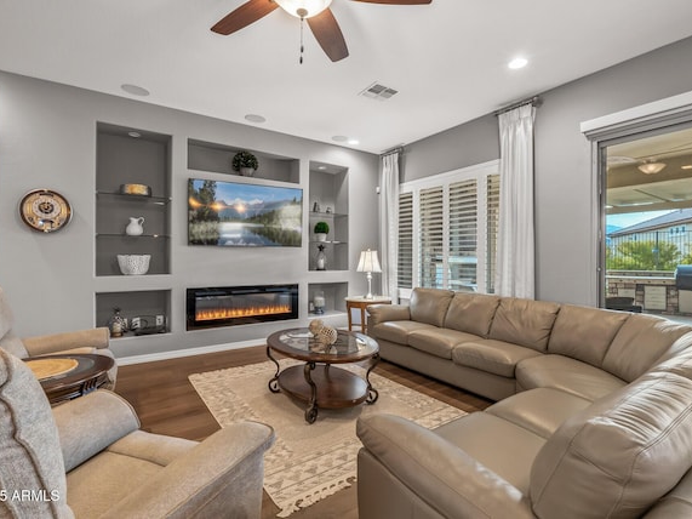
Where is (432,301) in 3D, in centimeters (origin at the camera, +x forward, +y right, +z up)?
(409, 100, -49)

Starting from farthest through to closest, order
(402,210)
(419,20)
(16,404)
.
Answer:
(402,210) → (419,20) → (16,404)

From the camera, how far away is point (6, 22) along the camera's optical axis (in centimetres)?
275

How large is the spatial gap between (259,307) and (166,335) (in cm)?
118

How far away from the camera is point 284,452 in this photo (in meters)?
2.22

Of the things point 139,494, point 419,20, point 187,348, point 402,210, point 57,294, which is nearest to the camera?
point 139,494

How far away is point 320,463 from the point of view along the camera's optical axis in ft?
6.90

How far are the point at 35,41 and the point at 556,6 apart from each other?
157 inches

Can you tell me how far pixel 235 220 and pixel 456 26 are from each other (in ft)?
11.0

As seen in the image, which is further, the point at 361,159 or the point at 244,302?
the point at 361,159

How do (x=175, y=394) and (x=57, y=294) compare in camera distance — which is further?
(x=57, y=294)

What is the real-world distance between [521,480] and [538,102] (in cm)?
371

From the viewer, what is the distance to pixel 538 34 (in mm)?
2688

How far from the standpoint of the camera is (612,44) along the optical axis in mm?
2781

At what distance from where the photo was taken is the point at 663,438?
30.1 inches

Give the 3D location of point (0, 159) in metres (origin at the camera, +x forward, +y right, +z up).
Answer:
(3.52, -3.27, 0.95)

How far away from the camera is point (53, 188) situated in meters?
3.76

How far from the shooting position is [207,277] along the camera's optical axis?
4.60m

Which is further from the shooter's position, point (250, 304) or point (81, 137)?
point (250, 304)

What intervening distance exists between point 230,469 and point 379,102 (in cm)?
381

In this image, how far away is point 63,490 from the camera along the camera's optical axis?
28.6 inches

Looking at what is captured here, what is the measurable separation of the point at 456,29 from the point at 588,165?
1827 millimetres

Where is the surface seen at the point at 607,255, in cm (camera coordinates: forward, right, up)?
(326, 248, 4)
